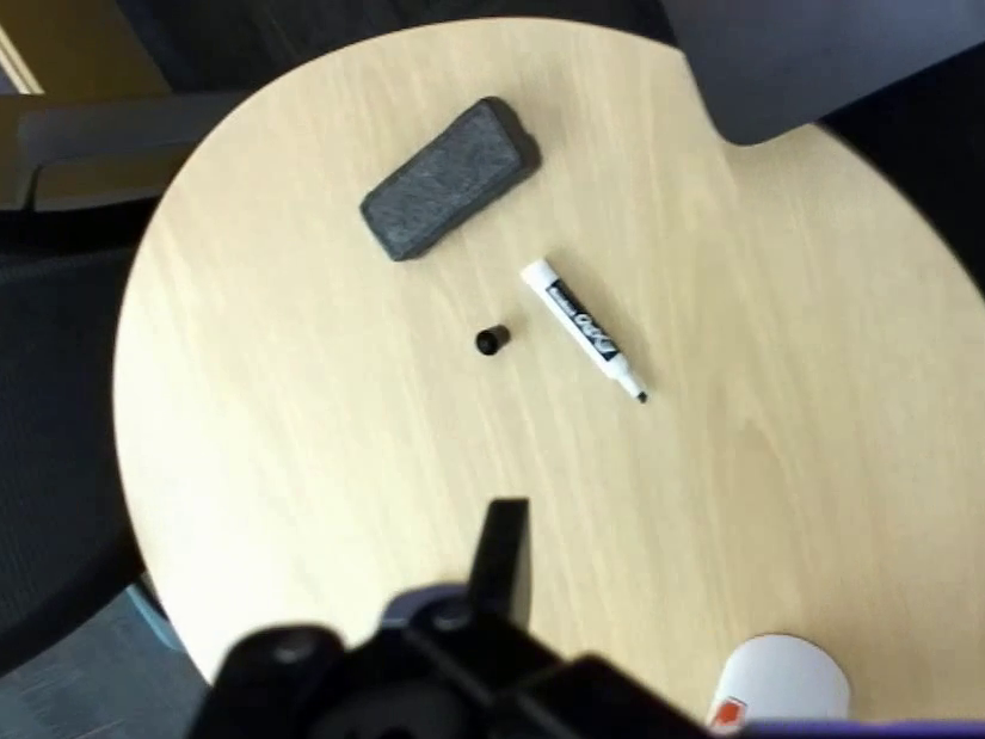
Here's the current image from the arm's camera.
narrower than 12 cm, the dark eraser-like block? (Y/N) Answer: Y
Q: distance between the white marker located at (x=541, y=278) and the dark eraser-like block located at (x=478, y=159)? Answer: 8.6 cm
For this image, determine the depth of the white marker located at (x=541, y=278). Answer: 59.0 cm
